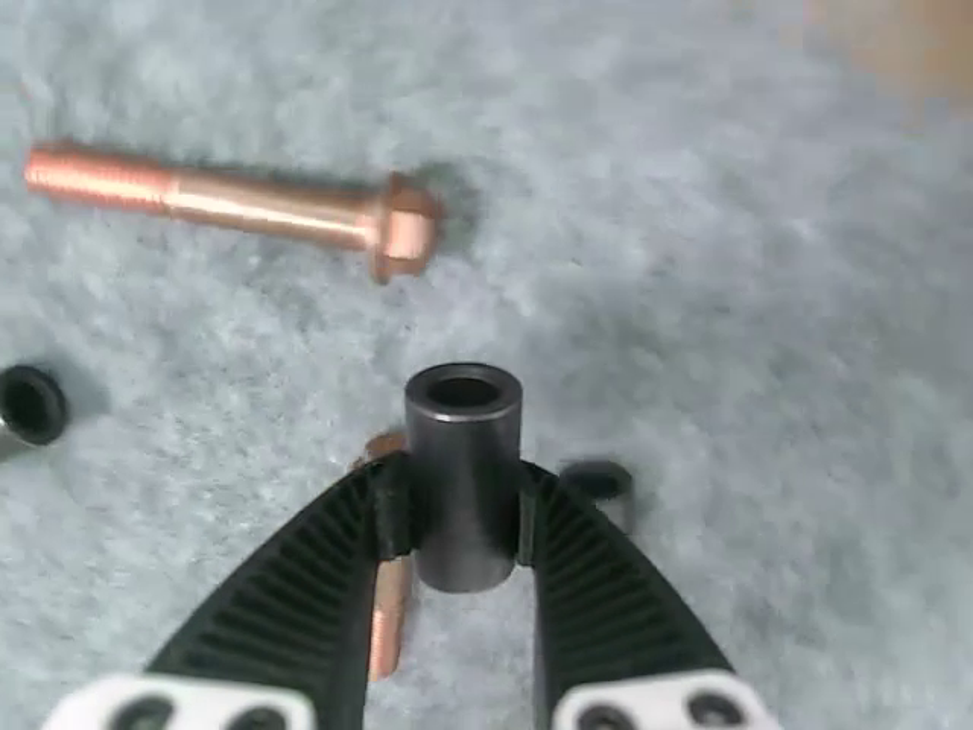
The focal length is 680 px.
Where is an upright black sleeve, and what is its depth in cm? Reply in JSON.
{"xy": [465, 457], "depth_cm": 11.1}
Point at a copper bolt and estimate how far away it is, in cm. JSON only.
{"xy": [228, 203], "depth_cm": 12.4}
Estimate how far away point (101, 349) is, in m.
0.148
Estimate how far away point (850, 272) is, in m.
0.141
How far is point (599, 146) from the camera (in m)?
0.130
